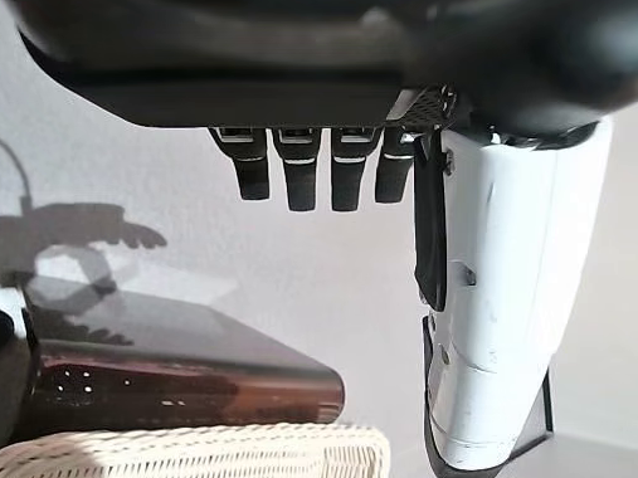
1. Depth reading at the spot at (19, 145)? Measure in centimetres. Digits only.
53.7
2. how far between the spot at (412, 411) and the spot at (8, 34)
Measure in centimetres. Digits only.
114.1
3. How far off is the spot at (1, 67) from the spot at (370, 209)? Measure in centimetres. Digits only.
68.2
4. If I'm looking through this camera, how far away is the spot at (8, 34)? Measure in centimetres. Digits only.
51.7
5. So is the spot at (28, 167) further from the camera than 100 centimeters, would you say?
no
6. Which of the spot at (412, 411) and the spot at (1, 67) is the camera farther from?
spot at (412, 411)
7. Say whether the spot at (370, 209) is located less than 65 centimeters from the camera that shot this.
no
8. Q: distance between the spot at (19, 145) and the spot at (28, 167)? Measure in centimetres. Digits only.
3.0
